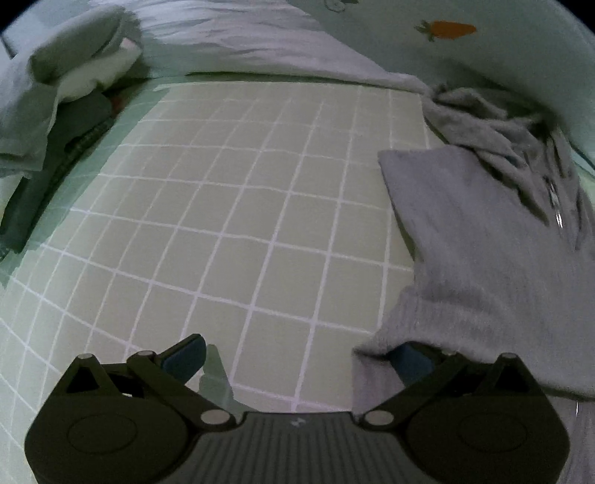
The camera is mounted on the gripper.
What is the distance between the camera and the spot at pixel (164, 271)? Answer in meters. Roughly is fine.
about 0.18 meters

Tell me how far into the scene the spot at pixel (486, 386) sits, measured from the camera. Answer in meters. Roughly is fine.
about 0.07 meters

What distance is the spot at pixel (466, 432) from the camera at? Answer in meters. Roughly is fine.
about 0.05 meters

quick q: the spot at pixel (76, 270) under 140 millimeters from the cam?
nope

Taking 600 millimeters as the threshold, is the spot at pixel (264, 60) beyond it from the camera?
nope

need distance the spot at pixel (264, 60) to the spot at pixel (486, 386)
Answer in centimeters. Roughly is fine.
about 37 centimeters

